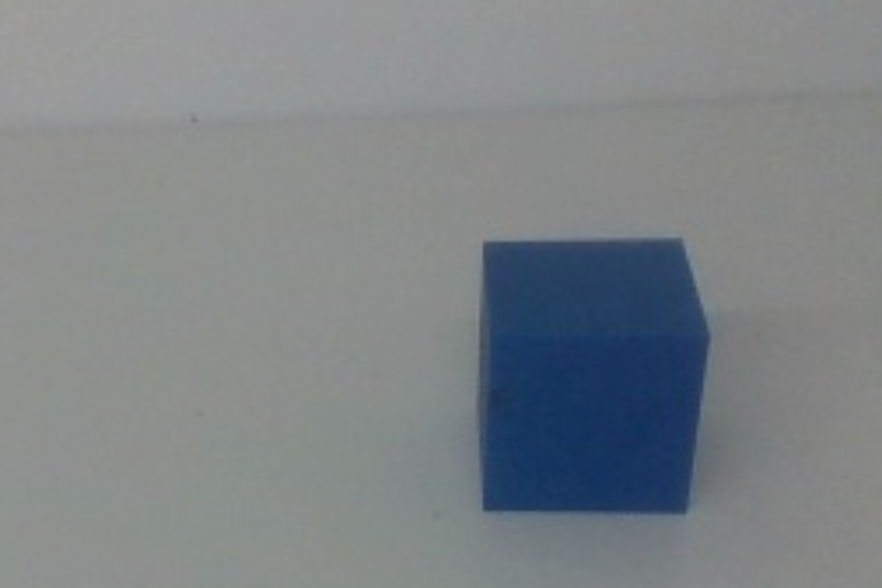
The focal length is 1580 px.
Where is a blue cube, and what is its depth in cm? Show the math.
Pixel: (593, 320)
Endpoints: (595, 243), (595, 509)
Size in pixels = 509 − 243 = 266 px
True size ≈ 6.4 cm
Distance = focal length × true size / size in pixels = 1580 × 6.4 / 266 = 38.0 cm
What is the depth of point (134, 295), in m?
0.487
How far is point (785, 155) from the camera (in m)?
0.555
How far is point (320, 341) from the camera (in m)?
0.456
